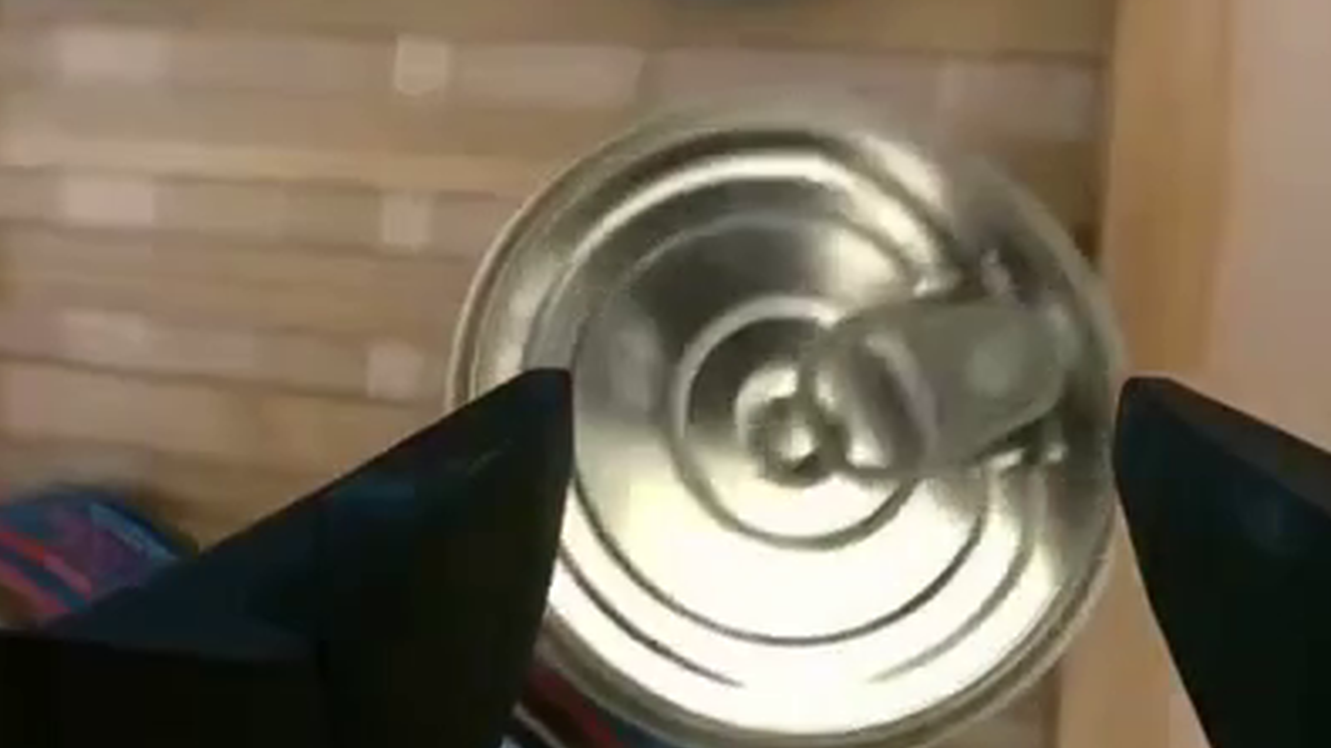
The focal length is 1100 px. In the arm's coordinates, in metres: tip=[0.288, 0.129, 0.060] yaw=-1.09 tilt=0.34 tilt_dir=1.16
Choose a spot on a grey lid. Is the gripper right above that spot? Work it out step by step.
Grey lid: at (810, 608)
Where the gripper would land: (859, 400)
Gap right in the picture: about -0.005 m
Gap up in the picture: about -0.025 m
Picture right, in the arm's axes = (cos(yaw), sin(yaw)) = (cos(-1.09), sin(-1.09)) = (0.462, -0.887)
Picture up, in the arm's axes = (-sin(yaw), cos(yaw)) = (0.887, 0.462)
Move = gap right * picture right + gap up * picture up = -0.005 * (0.462, -0.887) + (-0.025) * (0.887, 0.462) = (-0.024, -0.007) m
Target = tip + move = (0.288, 0.129) + (-0.024, -0.007) = (0.264, 0.122) m
Length of the move = sqrt((-0.024)^2 + (-0.007)^2) = 0.025 m
Lined up (within 0.02 m)? 0.025 >= 0.02, so no
